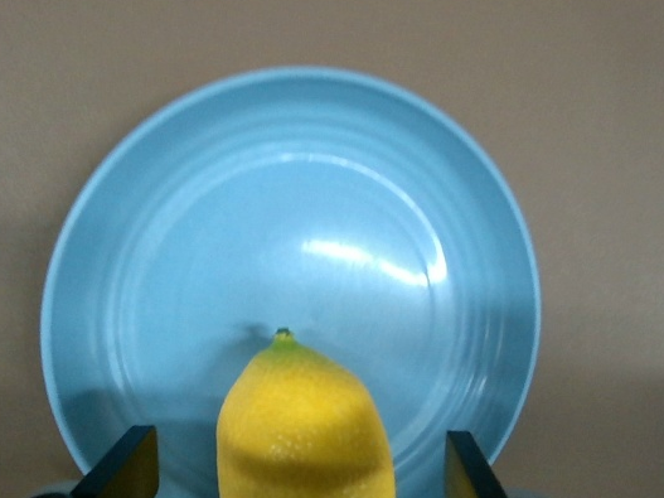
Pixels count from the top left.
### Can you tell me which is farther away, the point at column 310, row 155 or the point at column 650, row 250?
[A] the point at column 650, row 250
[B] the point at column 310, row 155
A

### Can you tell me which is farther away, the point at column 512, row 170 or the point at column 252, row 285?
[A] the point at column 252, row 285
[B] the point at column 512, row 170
B

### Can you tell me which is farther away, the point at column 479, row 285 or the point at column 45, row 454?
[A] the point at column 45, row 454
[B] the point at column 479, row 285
B

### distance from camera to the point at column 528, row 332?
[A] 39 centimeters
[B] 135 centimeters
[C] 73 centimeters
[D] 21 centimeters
D

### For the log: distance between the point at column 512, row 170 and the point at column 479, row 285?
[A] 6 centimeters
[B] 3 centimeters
A

